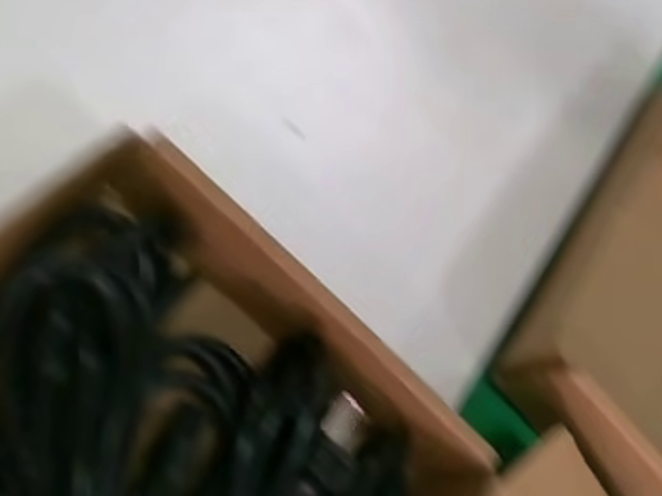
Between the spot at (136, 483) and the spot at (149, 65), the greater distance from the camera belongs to the spot at (149, 65).
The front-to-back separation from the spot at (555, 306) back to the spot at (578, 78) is 0.094 m.
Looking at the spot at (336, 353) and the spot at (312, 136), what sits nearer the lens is the spot at (336, 353).
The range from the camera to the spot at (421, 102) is 0.385 m.
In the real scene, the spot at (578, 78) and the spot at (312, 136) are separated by 0.192 m, point to point.
